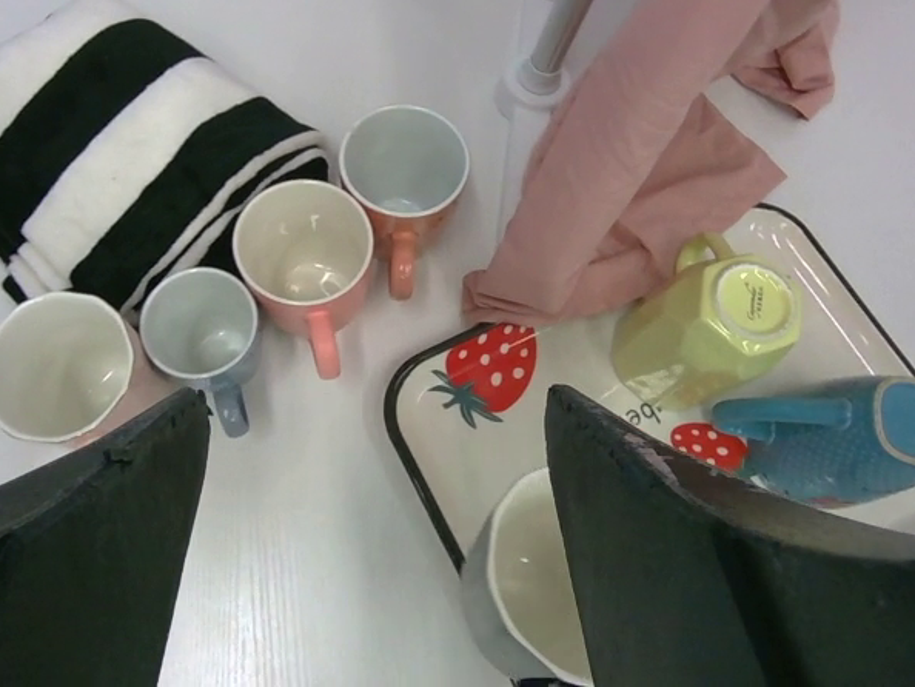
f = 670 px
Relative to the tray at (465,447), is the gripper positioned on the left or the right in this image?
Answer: left
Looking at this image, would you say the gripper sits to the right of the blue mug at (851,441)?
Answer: no
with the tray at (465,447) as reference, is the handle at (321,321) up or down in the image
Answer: up
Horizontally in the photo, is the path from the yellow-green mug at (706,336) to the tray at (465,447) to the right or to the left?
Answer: left
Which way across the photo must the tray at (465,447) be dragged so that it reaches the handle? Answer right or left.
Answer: left
